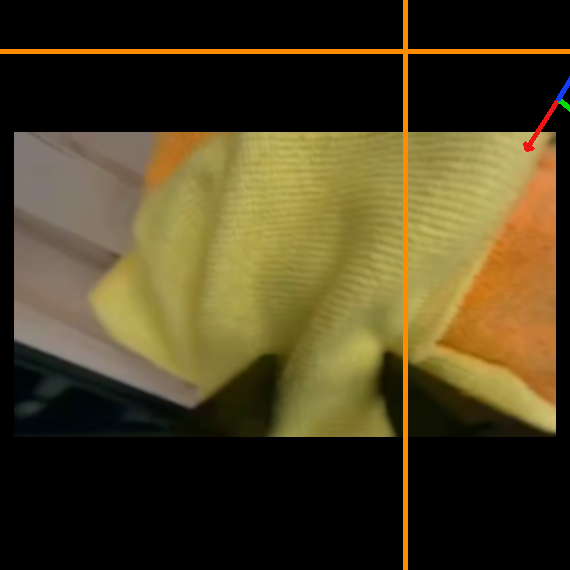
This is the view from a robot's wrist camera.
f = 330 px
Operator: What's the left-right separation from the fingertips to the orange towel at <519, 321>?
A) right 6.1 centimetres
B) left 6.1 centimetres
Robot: A)
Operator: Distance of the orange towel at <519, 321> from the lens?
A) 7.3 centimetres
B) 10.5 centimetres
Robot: B)
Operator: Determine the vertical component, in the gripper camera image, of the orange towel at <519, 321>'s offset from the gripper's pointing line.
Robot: up 1.6 centimetres
